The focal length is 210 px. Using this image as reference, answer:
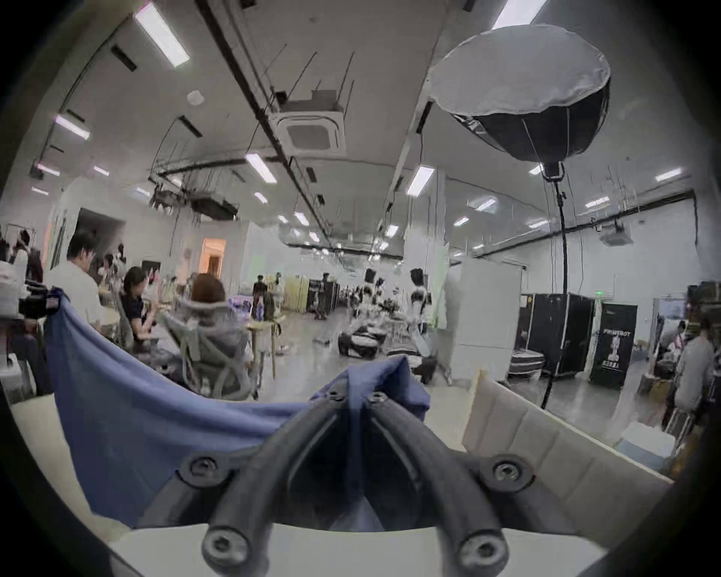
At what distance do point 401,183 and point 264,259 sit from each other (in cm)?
513.6

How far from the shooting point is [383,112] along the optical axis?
3.32 meters

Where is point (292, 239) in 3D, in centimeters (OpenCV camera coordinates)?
(-241.6, -177.7, 724.8)

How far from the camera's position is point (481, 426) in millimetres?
677

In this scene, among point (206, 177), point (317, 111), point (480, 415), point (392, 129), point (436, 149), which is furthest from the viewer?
point (206, 177)

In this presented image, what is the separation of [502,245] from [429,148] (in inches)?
173.00

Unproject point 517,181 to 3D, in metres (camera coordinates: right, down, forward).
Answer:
(4.566, -3.129, 4.591)

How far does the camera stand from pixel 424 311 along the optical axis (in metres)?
2.86

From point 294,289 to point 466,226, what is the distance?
6102mm

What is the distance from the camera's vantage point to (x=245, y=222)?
5942 millimetres

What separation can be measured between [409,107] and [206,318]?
4.54 metres

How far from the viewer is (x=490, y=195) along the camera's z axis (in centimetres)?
581.9

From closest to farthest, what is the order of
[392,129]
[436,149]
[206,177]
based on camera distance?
[392,129]
[436,149]
[206,177]

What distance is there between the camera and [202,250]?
5.78 metres

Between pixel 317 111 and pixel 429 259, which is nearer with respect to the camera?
pixel 317 111

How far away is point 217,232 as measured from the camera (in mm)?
5886

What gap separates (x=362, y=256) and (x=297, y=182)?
332.1cm

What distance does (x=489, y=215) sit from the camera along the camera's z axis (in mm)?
6217

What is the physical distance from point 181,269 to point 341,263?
5561mm

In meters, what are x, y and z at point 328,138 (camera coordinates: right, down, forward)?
(-0.470, -2.169, 2.579)

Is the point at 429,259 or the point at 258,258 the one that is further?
the point at 258,258

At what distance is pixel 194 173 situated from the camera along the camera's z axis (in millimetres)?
4947

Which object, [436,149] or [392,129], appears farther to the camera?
[436,149]
